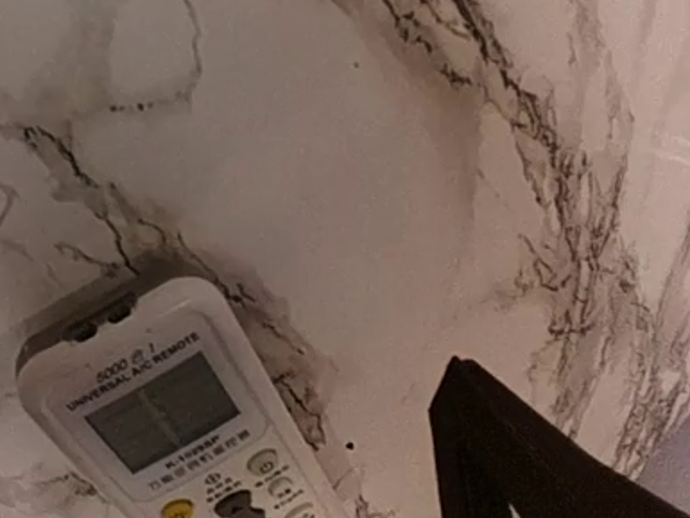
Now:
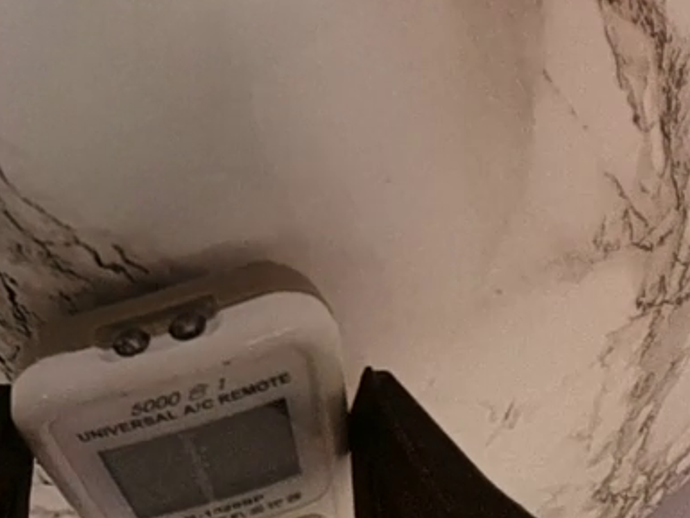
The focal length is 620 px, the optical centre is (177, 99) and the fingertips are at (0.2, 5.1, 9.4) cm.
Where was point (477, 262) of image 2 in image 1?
[438, 297]
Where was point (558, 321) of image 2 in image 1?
[494, 342]
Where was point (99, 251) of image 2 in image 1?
[229, 288]
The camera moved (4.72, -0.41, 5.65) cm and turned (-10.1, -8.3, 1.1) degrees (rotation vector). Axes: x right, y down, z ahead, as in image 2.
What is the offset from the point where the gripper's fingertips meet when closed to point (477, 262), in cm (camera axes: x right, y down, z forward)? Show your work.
In image 1: (438, 297)
Lens distortion: too large to triangulate
Depth ≈ 11.1 cm
Right of the camera ≈ 6.0 cm
Down from the camera ≈ 3.2 cm
Offset = (right, down, depth) - fingertips = (6.0, 3.2, 11.1) - (0.2, 5.1, 9.4) = (5.8, -1.9, 1.7) cm
Between the fingers? no
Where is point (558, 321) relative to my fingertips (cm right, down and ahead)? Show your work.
In image 1: (494, 342)
Lens distortion: too large to triangulate
Depth ≈ 12.5 cm
Right of the camera ≈ 9.3 cm
Down from the camera ≈ 5.4 cm
Offset = (right, down, depth) - fingertips = (9.3, 5.4, 12.5) - (0.2, 5.1, 9.4) = (9.1, 0.3, 3.1) cm
Between the fingers? no
